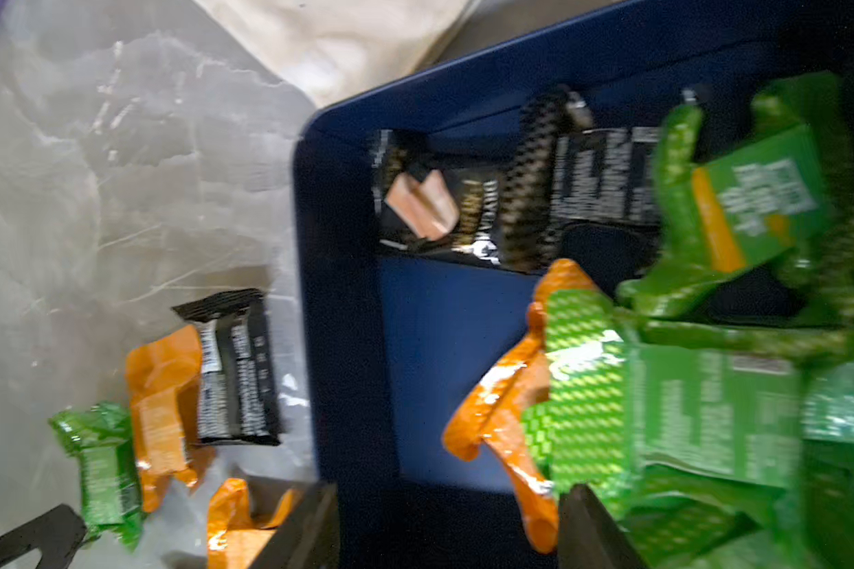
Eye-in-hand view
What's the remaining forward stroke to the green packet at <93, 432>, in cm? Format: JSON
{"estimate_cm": 13.6}
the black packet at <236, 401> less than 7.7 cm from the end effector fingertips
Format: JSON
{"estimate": false}
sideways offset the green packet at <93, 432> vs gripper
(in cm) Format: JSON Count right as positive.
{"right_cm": -20.7}
